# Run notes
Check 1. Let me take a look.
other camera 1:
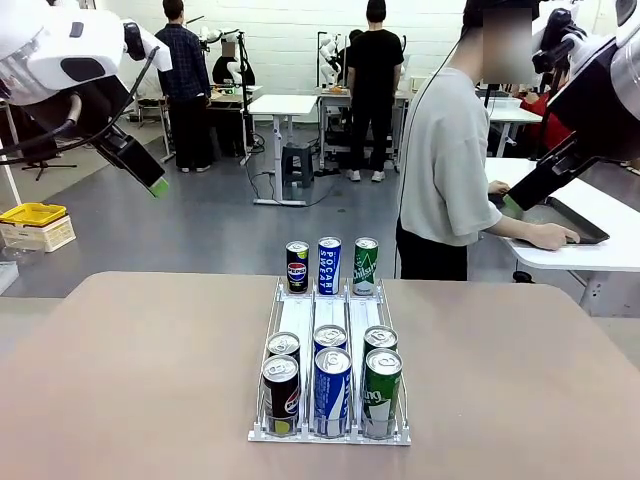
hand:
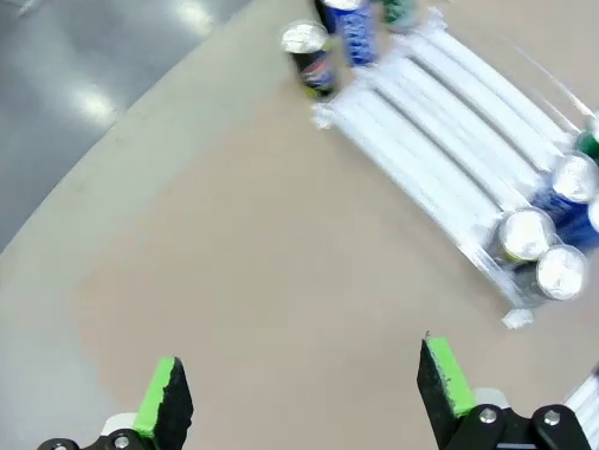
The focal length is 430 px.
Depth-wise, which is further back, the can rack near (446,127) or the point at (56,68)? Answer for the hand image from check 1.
The point at (56,68)
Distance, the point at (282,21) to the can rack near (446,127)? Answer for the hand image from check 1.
1425 mm
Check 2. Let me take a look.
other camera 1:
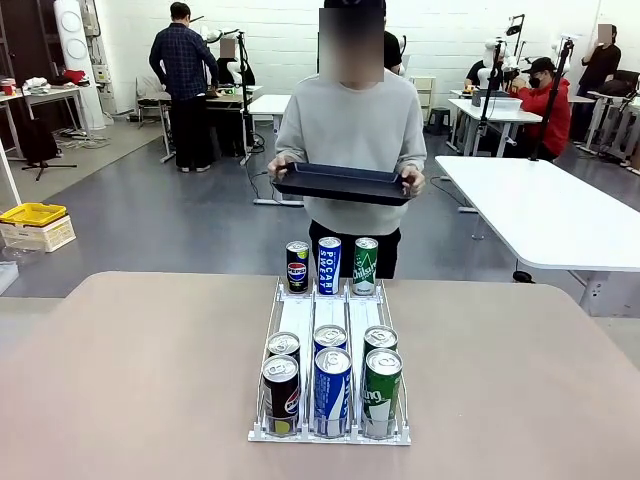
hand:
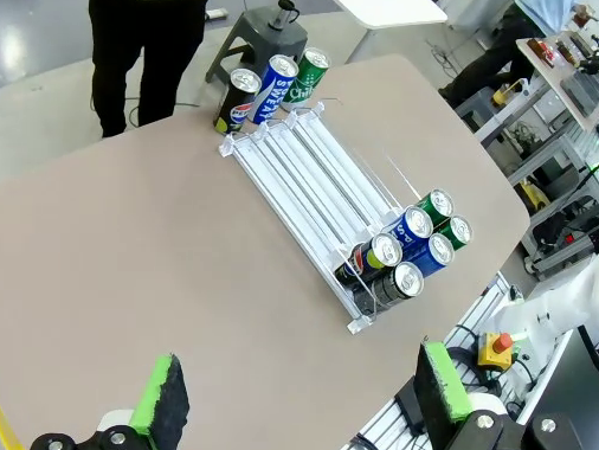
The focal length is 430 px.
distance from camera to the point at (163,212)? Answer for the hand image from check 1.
608 mm
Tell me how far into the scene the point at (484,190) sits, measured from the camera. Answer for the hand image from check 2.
1006 mm
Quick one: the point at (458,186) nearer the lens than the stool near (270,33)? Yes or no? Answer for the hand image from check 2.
Yes
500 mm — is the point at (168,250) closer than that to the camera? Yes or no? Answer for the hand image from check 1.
No
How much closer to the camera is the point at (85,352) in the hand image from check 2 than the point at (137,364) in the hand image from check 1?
82 mm
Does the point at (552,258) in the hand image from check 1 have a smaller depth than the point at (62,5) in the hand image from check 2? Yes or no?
Yes
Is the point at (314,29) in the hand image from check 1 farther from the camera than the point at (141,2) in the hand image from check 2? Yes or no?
No
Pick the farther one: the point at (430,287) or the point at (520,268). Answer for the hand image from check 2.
The point at (520,268)
